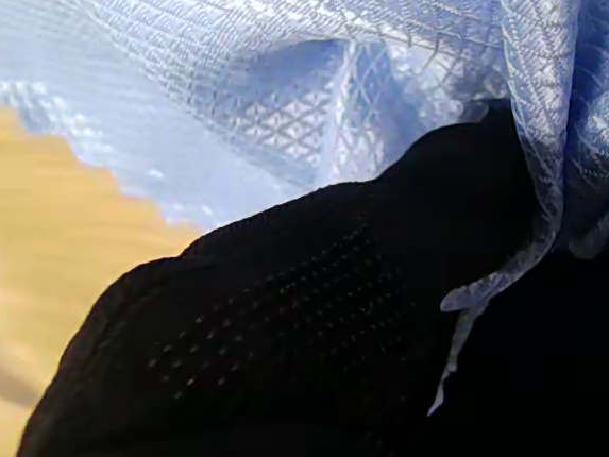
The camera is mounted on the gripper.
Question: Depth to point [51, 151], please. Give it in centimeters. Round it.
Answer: Approximately 20 cm.

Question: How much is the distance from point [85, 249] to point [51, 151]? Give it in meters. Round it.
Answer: roughly 0.04 m

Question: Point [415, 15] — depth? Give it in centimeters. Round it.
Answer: About 10 cm from the camera.

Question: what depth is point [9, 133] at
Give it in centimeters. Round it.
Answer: Point [9, 133] sits about 20 cm away.

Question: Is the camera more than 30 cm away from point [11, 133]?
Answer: nope

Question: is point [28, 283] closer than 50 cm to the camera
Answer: yep

